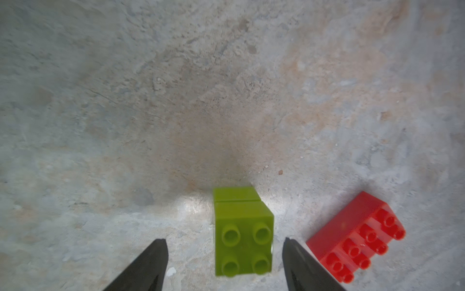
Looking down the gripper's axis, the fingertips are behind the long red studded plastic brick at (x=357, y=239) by 0.019 metres.
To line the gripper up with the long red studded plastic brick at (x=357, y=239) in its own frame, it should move 0.098 metres to the right and 0.021 metres down.
